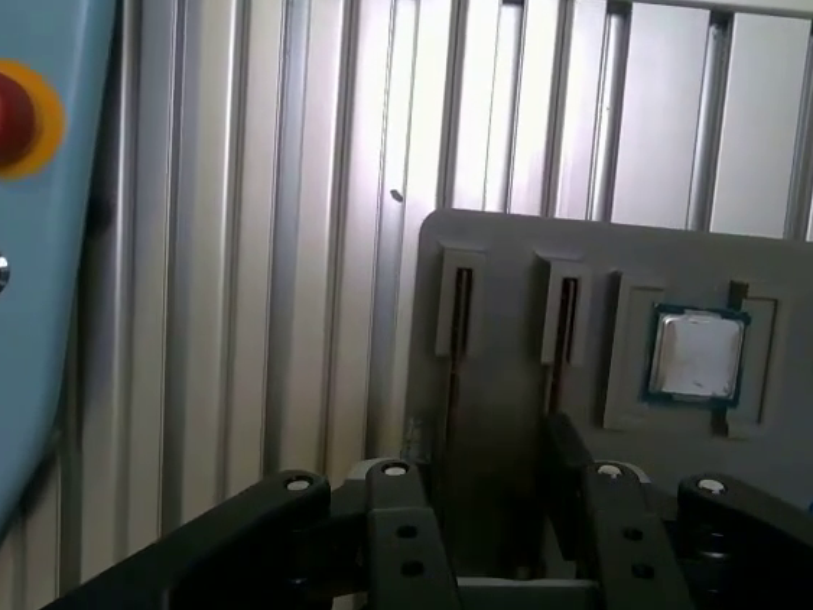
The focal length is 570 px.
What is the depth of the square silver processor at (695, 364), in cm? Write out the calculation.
True size ≈ 3.2 cm
Edges: (690, 399), (704, 311)
Size in pixels = √((704 - 690)² + (399 - 311)²) = 89 px
Depth = focal length · true size / size in pixels = 570 · 3.2 / 89 = 20.5 cm
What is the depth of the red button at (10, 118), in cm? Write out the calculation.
True size ≈ 2.5 cm
Edges: (10, 78), (10, 164)
Size in pixels = 164 - 78 = 86 px
Depth = focal length · true size / size in pixels = 570 · 2.5 / 86 = 16.6 cm
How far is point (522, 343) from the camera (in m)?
0.212
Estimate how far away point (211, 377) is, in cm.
22.0
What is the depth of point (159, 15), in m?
0.207
